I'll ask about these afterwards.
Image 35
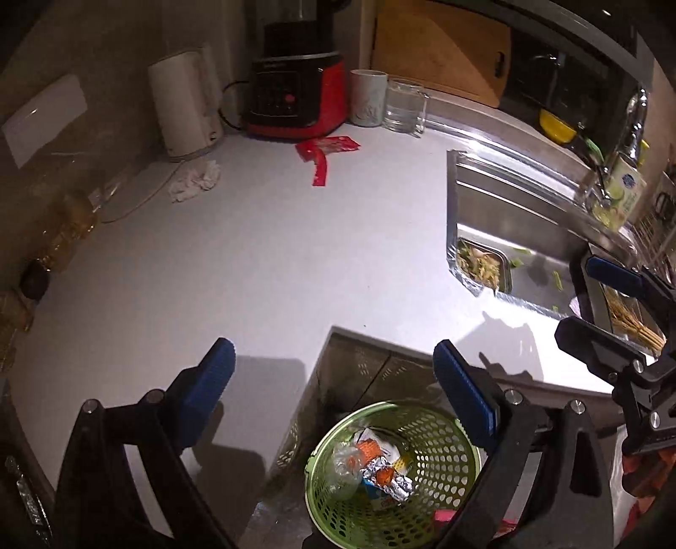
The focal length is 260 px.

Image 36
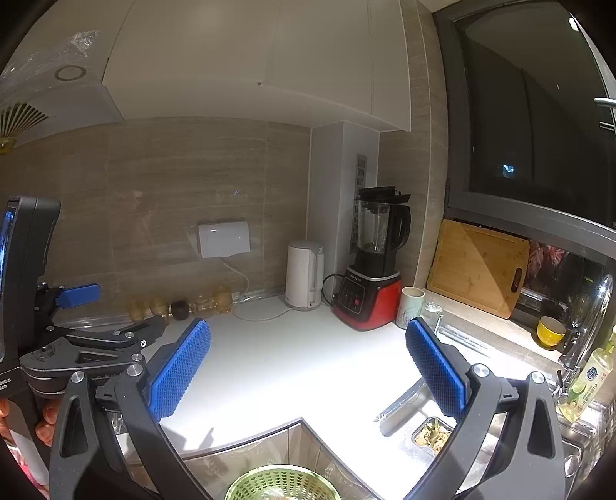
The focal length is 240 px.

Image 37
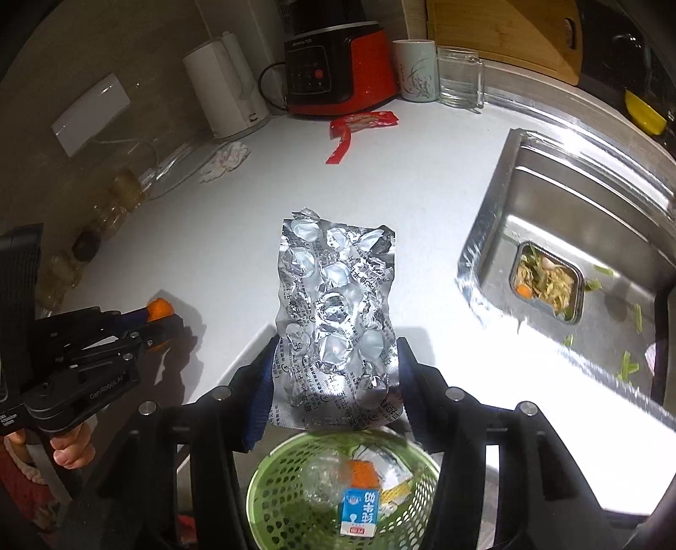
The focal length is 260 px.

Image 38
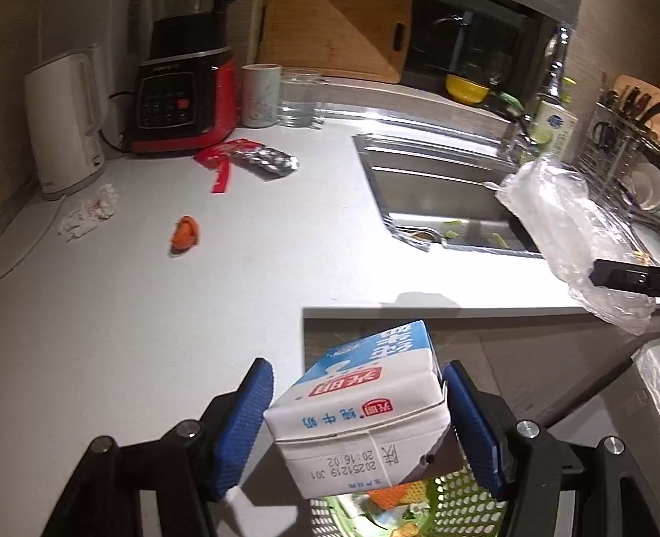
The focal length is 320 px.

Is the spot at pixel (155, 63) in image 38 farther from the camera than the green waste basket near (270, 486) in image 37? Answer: Yes.
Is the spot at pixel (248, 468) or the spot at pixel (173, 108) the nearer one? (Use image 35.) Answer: spot at pixel (248, 468)
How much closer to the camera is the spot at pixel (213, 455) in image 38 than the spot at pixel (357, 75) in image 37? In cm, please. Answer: 29.3
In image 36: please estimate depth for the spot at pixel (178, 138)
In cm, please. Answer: 64.5
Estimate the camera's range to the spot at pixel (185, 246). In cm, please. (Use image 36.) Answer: 76.5
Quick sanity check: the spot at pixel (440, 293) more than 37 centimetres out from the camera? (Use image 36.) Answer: Yes.
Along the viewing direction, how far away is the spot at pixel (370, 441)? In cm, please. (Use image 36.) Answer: 36.3
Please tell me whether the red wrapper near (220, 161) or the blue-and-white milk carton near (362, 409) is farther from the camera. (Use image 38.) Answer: red wrapper
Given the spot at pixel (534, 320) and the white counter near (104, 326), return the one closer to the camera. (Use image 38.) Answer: white counter near (104, 326)
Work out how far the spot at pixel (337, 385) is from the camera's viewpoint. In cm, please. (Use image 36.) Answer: 53.4
